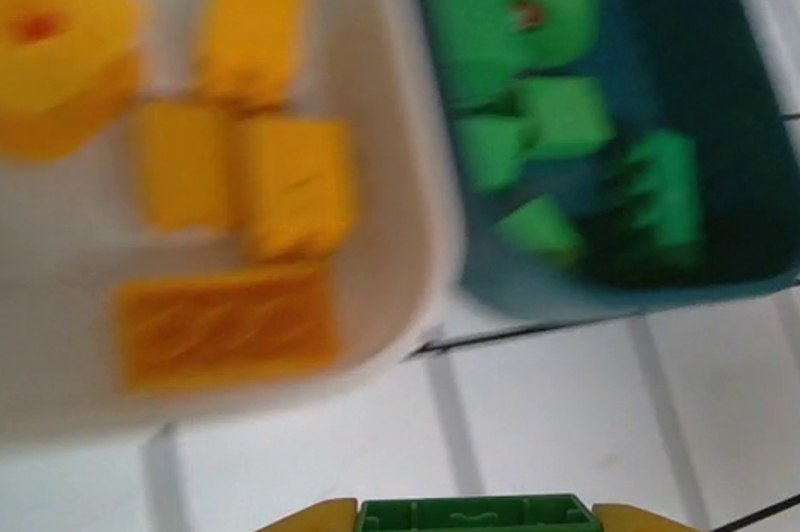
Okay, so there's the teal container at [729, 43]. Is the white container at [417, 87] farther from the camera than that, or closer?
Closer.
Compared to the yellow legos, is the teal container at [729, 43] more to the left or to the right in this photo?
Right.
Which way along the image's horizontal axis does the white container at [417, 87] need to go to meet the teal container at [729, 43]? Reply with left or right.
Right.
